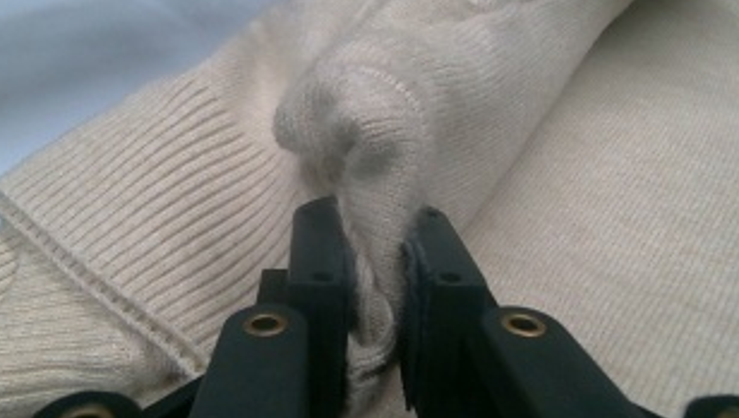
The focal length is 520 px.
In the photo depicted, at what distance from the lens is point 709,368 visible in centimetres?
12.6

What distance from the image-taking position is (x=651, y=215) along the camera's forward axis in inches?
7.09

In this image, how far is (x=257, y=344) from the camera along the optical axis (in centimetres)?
6.7

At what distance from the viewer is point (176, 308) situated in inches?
4.49

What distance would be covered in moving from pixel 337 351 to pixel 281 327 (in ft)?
0.040

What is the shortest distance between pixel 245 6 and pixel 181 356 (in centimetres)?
22.3

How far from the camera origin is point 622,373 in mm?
125

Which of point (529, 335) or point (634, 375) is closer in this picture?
point (529, 335)

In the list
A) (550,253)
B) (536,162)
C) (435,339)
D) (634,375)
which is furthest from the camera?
(536,162)

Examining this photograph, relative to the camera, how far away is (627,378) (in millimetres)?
124

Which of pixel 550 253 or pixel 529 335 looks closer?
pixel 529 335

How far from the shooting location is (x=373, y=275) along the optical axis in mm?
94

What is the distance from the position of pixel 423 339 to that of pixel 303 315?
0.065ft

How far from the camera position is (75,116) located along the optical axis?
0.207 metres

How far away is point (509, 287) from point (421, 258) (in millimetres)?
77

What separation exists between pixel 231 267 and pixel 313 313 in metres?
0.053

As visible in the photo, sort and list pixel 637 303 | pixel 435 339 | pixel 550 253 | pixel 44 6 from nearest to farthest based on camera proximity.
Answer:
1. pixel 435 339
2. pixel 637 303
3. pixel 550 253
4. pixel 44 6

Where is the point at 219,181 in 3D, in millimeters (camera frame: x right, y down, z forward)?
(-40, -7, 135)

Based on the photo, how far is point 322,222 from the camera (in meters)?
0.098

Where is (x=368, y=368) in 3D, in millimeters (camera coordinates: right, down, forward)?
(0, 27, 87)

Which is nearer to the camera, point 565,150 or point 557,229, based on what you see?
point 557,229

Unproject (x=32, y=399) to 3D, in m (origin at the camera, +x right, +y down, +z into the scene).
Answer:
(-0.070, 0.040, 0.101)
